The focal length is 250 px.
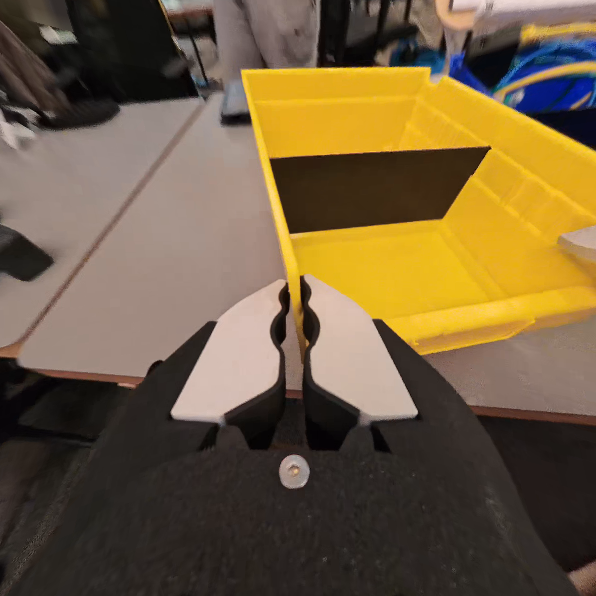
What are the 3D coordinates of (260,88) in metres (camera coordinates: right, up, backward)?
(-0.039, 0.217, -0.259)

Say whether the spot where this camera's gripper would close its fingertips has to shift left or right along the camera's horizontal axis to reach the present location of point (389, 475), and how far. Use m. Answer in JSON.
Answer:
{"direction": "right", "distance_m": 0.019}

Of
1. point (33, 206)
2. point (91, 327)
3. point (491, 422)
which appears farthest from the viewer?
point (33, 206)

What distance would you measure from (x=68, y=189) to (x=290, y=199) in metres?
0.520

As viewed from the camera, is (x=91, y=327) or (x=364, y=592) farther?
(x=91, y=327)

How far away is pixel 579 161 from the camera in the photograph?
0.163 meters

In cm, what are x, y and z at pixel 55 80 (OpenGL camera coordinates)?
(-117.9, 106.0, -121.7)

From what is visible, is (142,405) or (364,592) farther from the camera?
(142,405)

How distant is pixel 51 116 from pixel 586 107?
3.636 ft

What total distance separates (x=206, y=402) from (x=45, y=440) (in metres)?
1.064

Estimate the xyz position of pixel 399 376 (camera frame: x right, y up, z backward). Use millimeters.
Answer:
(30, -23, -73)

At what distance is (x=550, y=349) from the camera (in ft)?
0.715

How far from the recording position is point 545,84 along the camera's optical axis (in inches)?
14.57

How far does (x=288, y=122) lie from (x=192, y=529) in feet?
1.126

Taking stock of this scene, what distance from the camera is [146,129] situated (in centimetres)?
61.0

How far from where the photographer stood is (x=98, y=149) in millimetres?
572

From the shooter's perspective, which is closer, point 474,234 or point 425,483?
point 425,483

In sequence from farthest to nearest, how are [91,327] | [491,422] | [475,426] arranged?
[91,327]
[491,422]
[475,426]

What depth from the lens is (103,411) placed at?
2.963 feet

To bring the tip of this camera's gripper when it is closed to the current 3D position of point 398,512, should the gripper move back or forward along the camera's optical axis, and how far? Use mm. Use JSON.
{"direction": "back", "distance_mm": 99}

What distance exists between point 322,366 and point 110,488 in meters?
0.055

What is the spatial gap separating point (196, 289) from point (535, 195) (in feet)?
1.075

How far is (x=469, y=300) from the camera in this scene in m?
0.223

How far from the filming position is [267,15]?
2.748ft

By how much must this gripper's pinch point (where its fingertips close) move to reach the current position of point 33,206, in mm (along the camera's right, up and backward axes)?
(-488, 160, -319)

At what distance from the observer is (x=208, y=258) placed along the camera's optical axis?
326 millimetres

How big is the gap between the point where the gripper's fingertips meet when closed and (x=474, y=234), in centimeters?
20.4
